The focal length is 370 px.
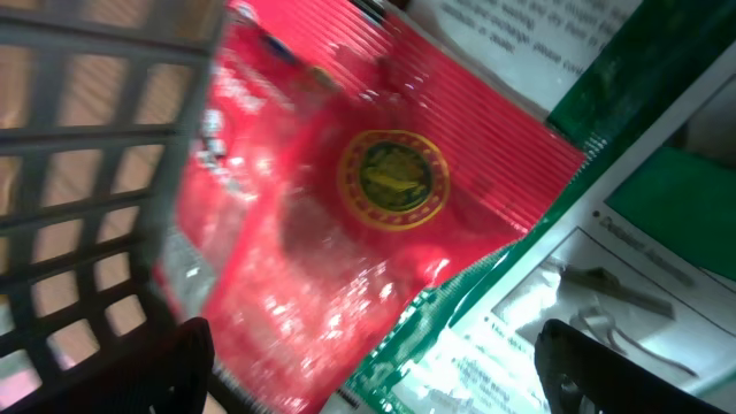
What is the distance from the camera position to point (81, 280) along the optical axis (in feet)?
0.546

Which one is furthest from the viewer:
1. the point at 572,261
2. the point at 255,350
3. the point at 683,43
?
the point at 255,350

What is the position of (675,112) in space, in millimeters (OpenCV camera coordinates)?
(72, -23, 88)

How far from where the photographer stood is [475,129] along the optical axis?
0.101 m

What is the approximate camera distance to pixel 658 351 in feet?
0.344

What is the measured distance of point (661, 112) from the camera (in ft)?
0.291

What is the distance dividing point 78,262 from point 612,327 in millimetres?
206

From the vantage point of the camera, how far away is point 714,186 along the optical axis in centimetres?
8.9

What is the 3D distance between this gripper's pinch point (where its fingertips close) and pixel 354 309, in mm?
18

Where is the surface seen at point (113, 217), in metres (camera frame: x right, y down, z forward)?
(-0.111, 0.004, 0.159)

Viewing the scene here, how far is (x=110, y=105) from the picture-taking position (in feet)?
0.388

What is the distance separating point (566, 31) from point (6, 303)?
213mm

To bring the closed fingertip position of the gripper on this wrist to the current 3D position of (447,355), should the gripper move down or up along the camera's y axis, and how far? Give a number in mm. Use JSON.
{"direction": "down", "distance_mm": 19}

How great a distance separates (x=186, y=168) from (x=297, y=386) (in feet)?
0.289

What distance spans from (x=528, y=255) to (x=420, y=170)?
1.67 inches

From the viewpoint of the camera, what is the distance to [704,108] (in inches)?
3.37

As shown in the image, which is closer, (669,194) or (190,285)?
(669,194)

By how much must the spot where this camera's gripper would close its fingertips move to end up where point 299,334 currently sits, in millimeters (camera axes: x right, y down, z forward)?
(-23, 8, 28)

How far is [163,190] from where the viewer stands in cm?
16.3

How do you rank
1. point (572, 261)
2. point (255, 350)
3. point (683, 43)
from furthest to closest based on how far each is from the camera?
point (255, 350) → point (572, 261) → point (683, 43)

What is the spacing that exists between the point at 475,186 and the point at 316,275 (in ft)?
0.175

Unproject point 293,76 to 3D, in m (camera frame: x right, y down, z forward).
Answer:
(-0.023, -0.039, 0.110)

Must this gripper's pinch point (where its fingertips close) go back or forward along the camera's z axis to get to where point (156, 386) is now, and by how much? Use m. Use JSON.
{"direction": "back", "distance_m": 0.021}

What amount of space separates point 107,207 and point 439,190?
138mm

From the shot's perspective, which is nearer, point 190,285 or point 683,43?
point 683,43

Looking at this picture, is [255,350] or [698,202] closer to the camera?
[698,202]

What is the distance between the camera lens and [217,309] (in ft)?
0.453
